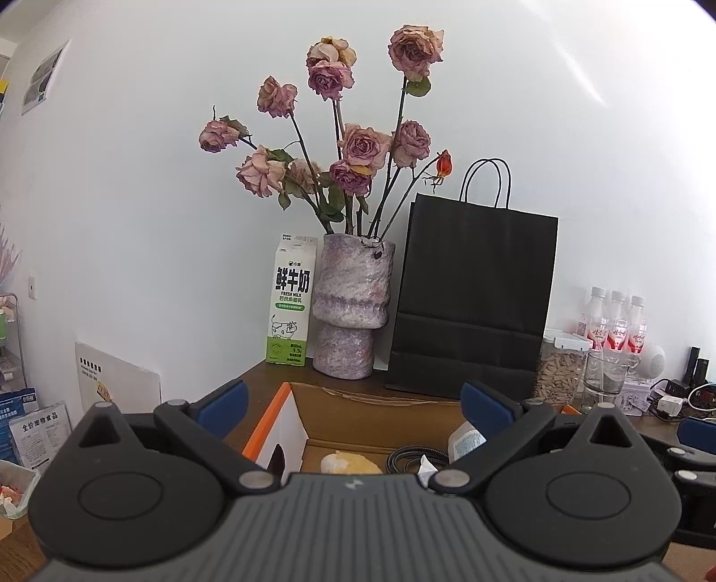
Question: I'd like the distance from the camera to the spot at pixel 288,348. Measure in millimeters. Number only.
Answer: 597

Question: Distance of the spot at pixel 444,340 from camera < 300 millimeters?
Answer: No

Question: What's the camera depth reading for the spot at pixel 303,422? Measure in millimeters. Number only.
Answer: 339

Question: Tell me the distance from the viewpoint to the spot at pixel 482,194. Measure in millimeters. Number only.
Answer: 594

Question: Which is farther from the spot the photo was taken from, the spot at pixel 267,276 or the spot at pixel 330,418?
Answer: spot at pixel 267,276

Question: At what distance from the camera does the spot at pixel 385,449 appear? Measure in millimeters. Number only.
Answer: 339

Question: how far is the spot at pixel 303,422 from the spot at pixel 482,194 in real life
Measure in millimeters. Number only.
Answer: 518

